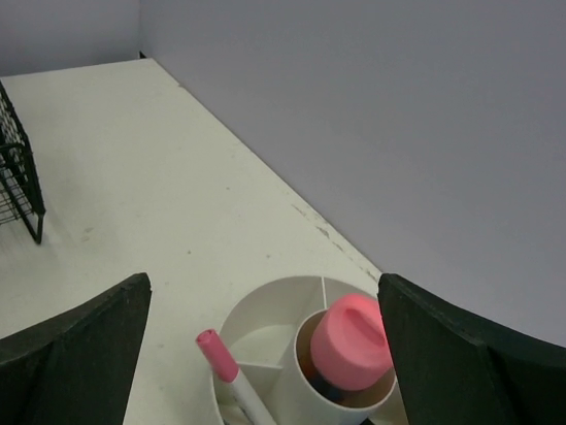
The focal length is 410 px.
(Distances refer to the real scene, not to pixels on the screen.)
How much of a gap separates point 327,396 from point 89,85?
0.526m

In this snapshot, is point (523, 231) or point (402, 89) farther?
point (402, 89)

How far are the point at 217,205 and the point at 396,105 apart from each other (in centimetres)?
21.3

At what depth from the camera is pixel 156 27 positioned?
618mm

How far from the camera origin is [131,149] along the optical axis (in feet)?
1.584

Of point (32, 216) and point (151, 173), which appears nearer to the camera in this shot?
point (32, 216)

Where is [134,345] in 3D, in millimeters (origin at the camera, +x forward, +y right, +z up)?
(130, -49, -43)

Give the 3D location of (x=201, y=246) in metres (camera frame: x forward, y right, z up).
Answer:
(0.406, -0.082, -0.034)

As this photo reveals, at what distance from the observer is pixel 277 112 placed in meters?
0.484

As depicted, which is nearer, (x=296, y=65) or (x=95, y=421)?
(x=95, y=421)

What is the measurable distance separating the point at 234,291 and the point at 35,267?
175 mm

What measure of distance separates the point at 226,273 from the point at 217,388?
0.541 ft

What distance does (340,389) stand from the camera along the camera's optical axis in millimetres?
207

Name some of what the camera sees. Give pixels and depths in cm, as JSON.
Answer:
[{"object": "round white desk organizer", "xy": [266, 303], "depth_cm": 28.8}, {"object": "white marker", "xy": [246, 409], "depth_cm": 22.8}, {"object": "bench", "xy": [140, 177], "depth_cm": 45.2}]

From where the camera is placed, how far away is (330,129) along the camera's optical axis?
43.6 centimetres

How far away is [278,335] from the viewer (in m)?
0.309

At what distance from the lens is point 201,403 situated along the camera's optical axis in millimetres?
299

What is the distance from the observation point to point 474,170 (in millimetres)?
340
